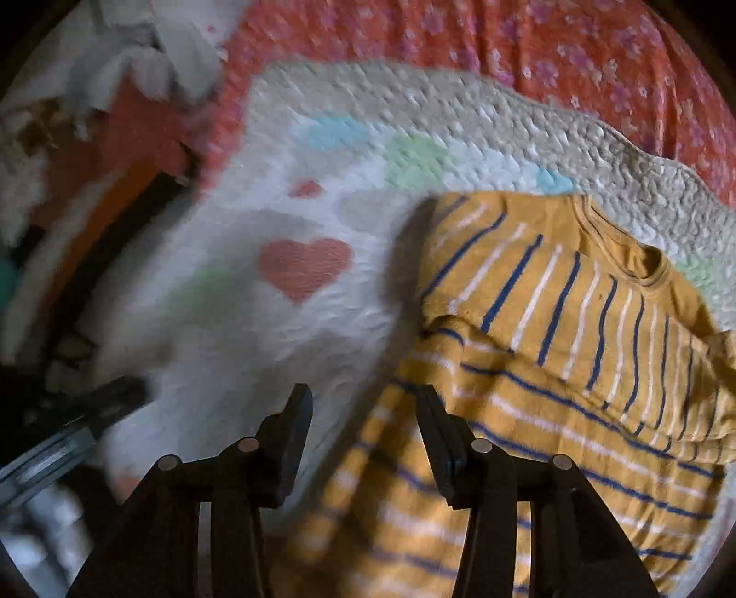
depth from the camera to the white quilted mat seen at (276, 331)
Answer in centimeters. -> About 20.5 centimeters.
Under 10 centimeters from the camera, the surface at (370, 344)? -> no
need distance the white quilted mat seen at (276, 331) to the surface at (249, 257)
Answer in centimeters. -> approx 10.1 centimeters
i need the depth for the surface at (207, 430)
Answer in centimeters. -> Somewhere near 15.1 centimeters.
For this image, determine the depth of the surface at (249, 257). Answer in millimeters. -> Roughly 260 millimeters.
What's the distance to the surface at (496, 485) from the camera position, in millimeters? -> The depth is 56 millimeters.
